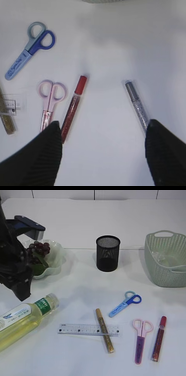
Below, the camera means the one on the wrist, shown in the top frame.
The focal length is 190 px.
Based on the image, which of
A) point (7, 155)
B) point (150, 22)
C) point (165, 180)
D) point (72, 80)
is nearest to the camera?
point (165, 180)

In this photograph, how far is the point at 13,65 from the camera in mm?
358

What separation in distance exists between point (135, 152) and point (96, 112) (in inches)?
3.95

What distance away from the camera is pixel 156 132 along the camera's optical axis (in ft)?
0.323

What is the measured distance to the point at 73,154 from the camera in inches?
14.50

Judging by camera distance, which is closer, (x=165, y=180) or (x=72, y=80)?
(x=165, y=180)

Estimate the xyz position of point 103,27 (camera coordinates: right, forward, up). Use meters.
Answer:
(0.017, 0.322, 0.112)

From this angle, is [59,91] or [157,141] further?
[59,91]

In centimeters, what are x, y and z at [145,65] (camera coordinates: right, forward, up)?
(8.9, 31.8, 4.6)

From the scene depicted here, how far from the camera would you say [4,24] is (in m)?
0.356

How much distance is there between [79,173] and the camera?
1.219 ft

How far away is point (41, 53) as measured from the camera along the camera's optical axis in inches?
13.80

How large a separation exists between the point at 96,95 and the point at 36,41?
5.63 inches

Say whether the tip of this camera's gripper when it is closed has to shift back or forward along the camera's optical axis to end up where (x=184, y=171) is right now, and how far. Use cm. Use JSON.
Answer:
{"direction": "back", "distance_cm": 5.3}

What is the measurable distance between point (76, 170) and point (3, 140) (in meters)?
0.156

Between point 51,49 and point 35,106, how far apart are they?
110mm

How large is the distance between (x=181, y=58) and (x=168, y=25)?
58mm

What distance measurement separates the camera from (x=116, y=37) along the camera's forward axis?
32.0 cm

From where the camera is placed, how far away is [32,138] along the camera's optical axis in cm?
38.0

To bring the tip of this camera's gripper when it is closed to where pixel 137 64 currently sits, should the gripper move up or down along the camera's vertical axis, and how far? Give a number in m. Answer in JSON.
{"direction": "up", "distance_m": 0.069}

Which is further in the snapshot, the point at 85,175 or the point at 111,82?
the point at 85,175

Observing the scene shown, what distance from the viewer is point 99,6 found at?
31.8cm

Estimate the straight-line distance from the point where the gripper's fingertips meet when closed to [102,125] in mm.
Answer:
230

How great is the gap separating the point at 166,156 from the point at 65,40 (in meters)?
0.292

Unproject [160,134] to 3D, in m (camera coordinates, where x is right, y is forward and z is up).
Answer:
(0.034, 0.096, -0.021)

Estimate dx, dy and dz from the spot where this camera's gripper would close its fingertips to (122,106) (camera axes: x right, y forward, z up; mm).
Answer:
(46, 214, -2)

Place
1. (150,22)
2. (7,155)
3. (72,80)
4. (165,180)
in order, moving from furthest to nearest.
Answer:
(7,155), (72,80), (150,22), (165,180)
